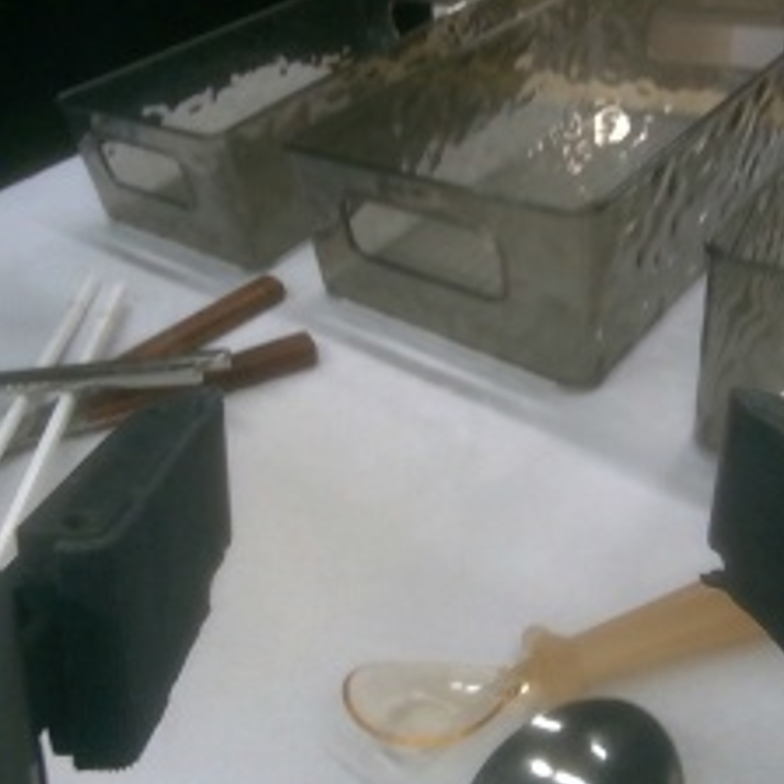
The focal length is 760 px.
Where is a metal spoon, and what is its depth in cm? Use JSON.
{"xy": [589, 754], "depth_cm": 16.4}
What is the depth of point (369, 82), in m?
0.404
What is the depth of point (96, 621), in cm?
6.7
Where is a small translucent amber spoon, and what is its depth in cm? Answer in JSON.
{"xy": [421, 705], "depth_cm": 20.5}
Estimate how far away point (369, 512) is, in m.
0.260
